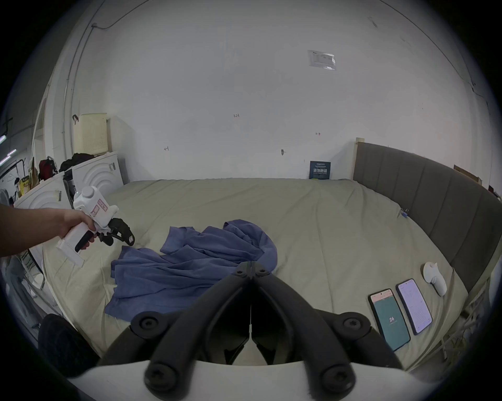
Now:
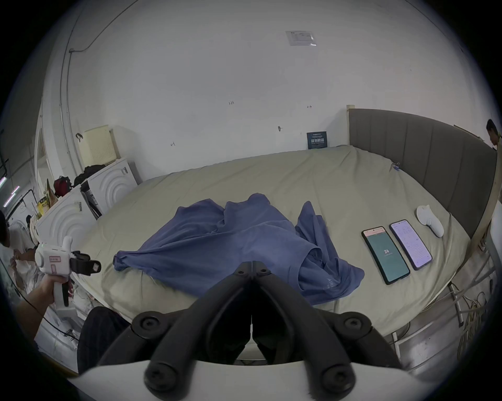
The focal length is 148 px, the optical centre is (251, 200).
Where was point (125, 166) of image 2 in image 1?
[113, 162]
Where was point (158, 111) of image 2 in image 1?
[159, 109]
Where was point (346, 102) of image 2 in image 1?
[355, 135]
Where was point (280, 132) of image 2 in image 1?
[282, 156]
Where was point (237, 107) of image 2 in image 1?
[242, 122]
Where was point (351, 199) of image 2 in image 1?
[358, 251]
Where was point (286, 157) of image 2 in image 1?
[286, 186]
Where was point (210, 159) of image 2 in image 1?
[203, 172]
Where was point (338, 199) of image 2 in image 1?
[345, 249]
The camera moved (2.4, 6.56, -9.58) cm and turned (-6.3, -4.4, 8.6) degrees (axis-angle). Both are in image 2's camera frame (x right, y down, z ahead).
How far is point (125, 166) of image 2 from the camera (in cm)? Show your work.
In image 1: (113, 162)
Lens distortion: too large to triangulate
Estimated depth ≈ 117.7 cm
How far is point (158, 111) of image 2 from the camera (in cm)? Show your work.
In image 1: (159, 109)
Lens distortion: too large to triangulate
Estimated depth ≈ 105.0 cm
